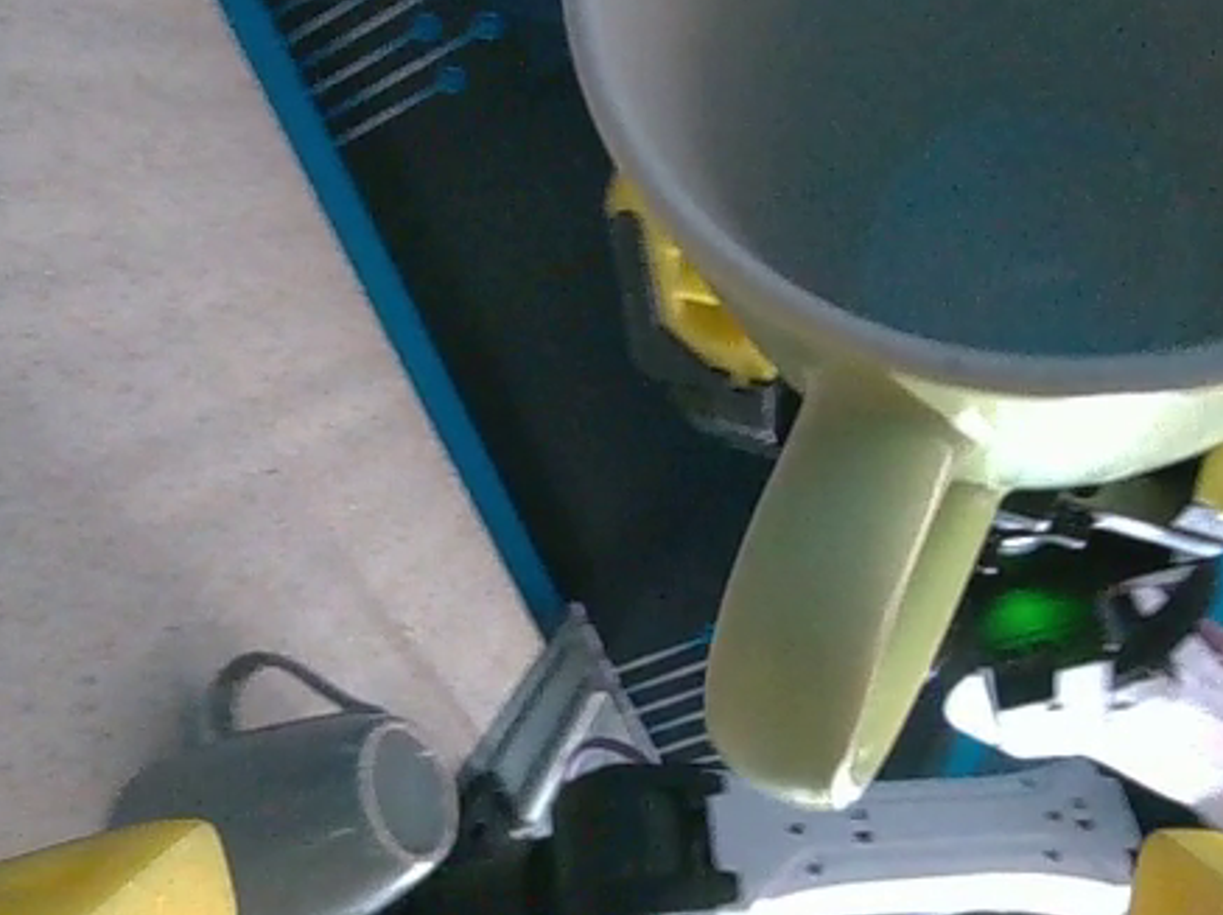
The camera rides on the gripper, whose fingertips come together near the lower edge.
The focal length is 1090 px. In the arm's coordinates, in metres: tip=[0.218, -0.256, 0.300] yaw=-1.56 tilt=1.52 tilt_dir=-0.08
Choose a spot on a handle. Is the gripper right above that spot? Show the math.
Handle: pixel (843, 586)
Where the gripper would land: (675, 885)
Gap right in the picture ≈ -0.016 m (as if seen from straight overhead; perspective puts the point's pixel right of the landing spot)
Gap up in the picture ≈ 0.008 m
Picture right, in the arm's axes = (cos(yaw), sin(yaw)) = (cos(-1.56), sin(-1.56)) = (0.011, -1.000)
Picture up, in the arm's axes = (-sin(yaw), cos(yaw)) = (1.000, 0.011)
Move = gap right × picture right + gap up × picture up = -0.016 × (0.011, -1.000) + 0.008 × (1.000, 0.011) = (0.008, 0.016) m
Target = tip + move = (0.218, -0.256) + (0.008, 0.016) = (0.226, -0.240) m
Distance to move = √(0.008² + 0.016²) = 0.018 m
Lined up (within 0.02 m)? 0.018 < 0.02, so yes
